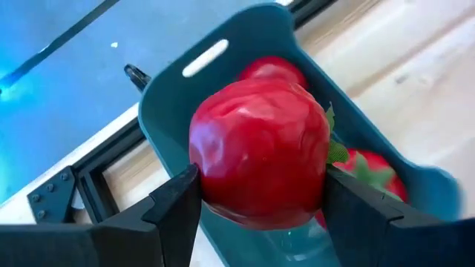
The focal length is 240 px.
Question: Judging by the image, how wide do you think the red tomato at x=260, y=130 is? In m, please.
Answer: 0.053 m

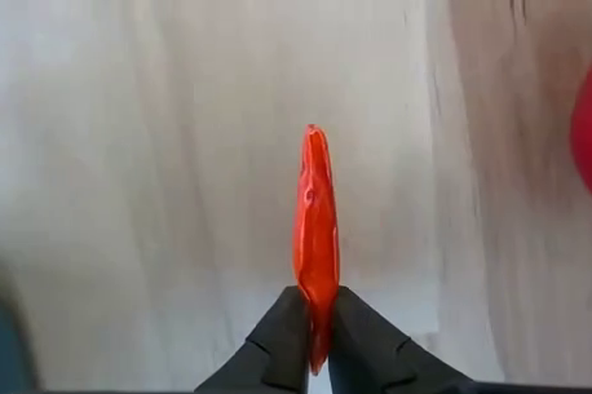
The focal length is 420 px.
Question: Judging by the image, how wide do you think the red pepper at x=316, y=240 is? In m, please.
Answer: 0.011 m

